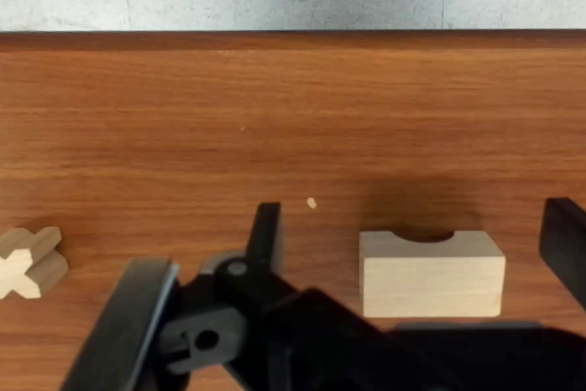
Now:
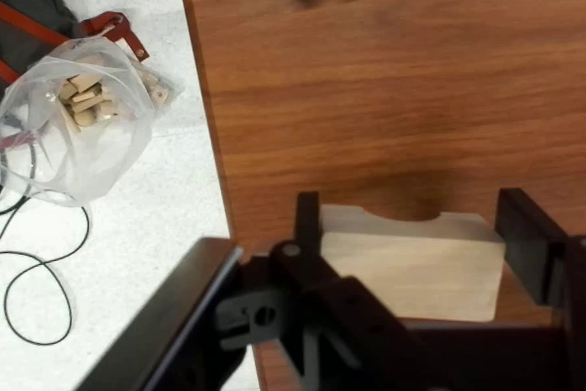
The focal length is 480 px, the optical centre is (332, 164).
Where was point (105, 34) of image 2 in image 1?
hidden
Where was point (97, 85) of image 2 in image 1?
out of view
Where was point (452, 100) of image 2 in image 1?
hidden
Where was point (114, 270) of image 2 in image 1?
hidden
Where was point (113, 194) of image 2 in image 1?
hidden
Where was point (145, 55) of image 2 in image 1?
hidden
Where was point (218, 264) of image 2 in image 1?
on the gripper
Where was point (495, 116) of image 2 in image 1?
hidden
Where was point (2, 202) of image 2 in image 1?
out of view
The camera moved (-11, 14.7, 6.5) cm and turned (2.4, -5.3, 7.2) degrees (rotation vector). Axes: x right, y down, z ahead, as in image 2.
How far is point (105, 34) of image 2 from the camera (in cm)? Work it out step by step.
In image 1: hidden, so can't triangulate
Depth by eye ≈ 90.9 cm
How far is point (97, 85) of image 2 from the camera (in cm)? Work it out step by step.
In image 1: out of view, so can't triangulate
Depth by eye ≈ 91.4 cm
